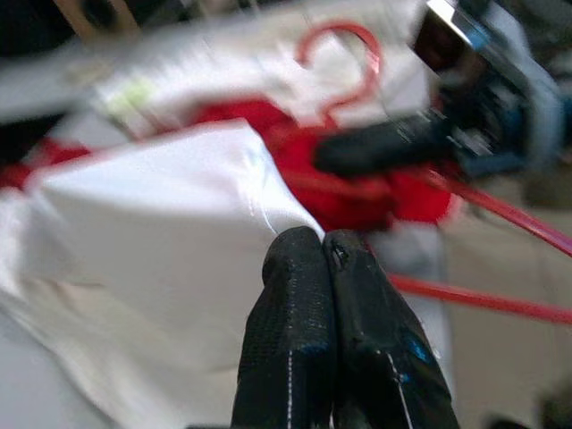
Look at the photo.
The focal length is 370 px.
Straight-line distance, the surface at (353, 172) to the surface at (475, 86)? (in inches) 3.0
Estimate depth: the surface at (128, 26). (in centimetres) 94.9
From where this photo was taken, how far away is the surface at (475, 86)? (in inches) 7.1
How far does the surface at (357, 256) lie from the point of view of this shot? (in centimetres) 7.4
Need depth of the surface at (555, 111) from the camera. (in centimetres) 17.2
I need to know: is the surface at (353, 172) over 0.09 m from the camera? Yes.
